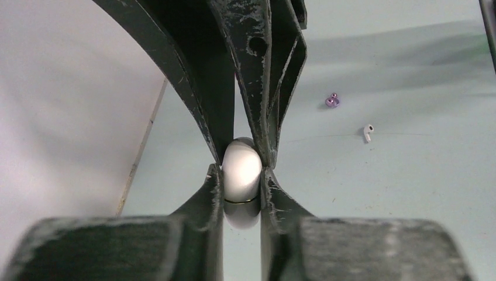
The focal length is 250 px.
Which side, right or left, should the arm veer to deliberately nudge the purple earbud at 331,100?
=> right
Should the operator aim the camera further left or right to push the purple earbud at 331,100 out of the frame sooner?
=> left
